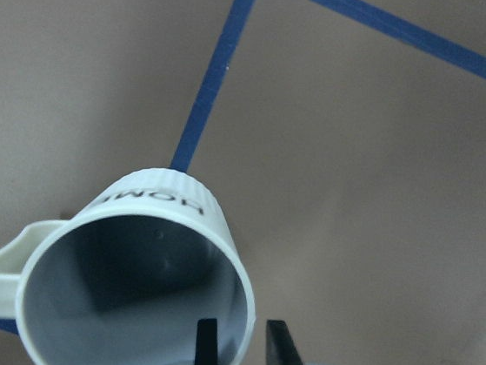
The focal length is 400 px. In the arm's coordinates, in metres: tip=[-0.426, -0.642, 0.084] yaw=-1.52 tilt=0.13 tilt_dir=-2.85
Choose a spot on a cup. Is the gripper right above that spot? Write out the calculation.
Cup: pixel (77, 298)
Going straight down, the gripper lands at: (241, 346)
Gap right in the picture: about -0.072 m
Gap up in the picture: about 0.008 m
Picture right, in the arm's axes = (cos(yaw), sin(yaw)) = (cos(-1.52), sin(-1.52)) = (0.051, -0.999)
Picture up, in the arm's axes = (-sin(yaw), cos(yaw)) = (0.999, 0.051)
Move = gap right * picture right + gap up * picture up = -0.072 * (0.051, -0.999) + 0.008 * (0.999, 0.051) = (0.004, 0.072) m
New position = tip + move = (-0.426, -0.642) + (0.004, 0.072) = (-0.422, -0.570) m
Distance to move = sqrt(0.004^2 + 0.072^2) = 0.072 m
Lined up (within 0.02 m)? 0.072 >= 0.02, so no
